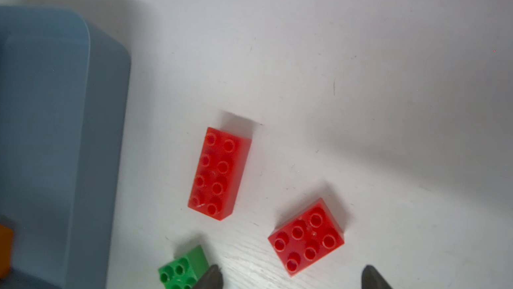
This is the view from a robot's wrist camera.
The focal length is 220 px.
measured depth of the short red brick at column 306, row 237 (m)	0.16
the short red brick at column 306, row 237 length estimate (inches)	2
